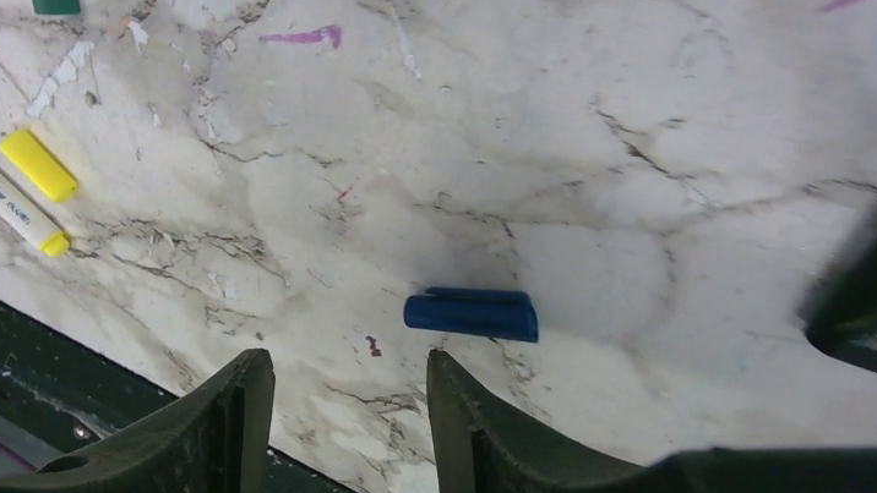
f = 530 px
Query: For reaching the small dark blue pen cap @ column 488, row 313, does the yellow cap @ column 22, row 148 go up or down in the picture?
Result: down
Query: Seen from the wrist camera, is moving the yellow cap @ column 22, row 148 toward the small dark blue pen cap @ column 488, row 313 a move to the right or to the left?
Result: right
